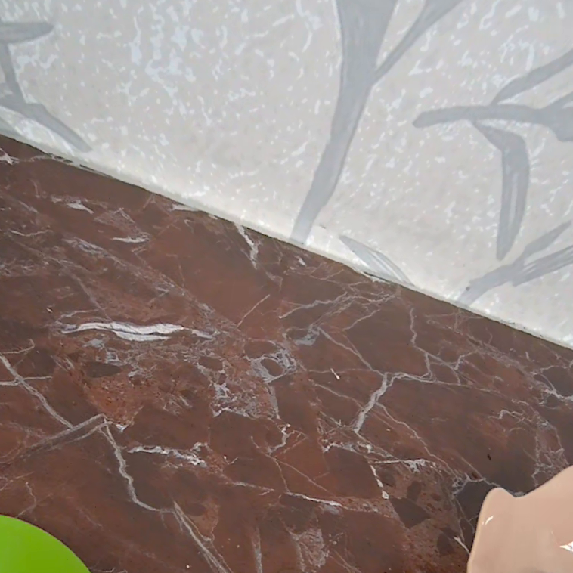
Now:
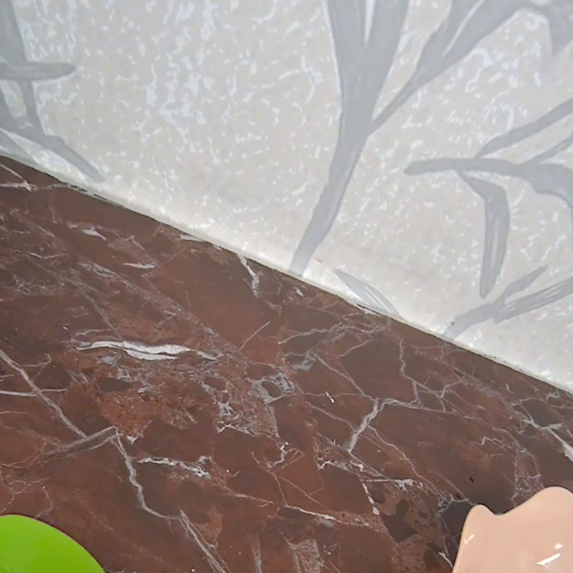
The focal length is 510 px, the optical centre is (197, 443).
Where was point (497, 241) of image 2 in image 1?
[516, 197]
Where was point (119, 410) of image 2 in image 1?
[107, 396]
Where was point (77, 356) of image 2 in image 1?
[62, 340]
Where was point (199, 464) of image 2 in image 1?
[194, 451]
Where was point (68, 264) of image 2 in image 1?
[52, 241]
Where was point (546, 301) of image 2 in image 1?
[569, 261]
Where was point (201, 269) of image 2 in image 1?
[195, 241]
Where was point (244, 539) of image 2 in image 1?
[243, 530]
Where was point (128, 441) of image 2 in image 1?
[118, 430]
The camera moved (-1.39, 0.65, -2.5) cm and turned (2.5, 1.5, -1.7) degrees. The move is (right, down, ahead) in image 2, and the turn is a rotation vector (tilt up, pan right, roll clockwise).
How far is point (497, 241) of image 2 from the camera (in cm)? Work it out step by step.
In image 1: (516, 197)
Lens distortion: small, but non-square pixels can throw off triangulation
Depth: about 54.1 cm
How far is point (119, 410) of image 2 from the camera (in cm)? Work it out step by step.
In image 1: (107, 396)
Lens distortion: small
With the camera's turn undone = (107, 396) rotated by (-2.5, -1.5, 1.7) degrees = (95, 415)
Disparity in x = 95 - 119 = -24 px
Pixels from centre = 95 - 197 = -102 px
Depth = (focal length * move right - pixels from centre * move ahead) / disparity = (510 * (-1.39) - (-102) * (-2.5)) / (-24) = (-708.9 - 255) / (-24) = -963.9 / (-24) = 40.2 cm
